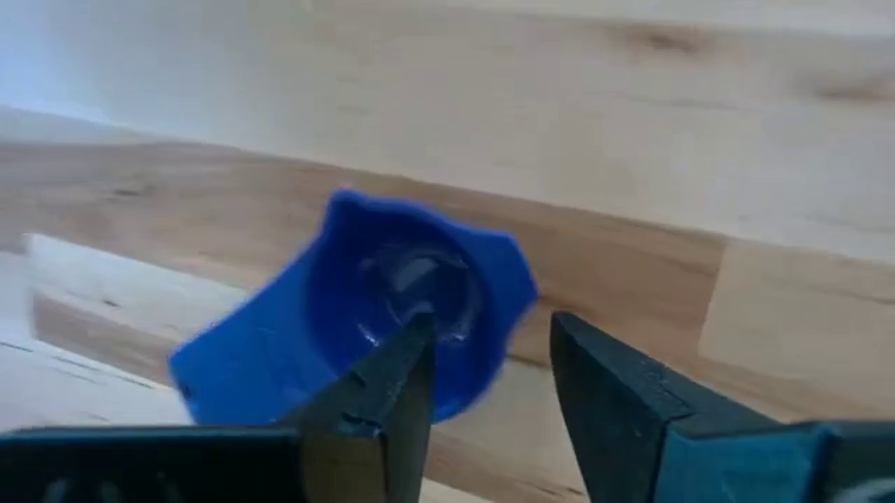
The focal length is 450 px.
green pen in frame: No
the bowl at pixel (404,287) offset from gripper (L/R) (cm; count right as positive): -2.4
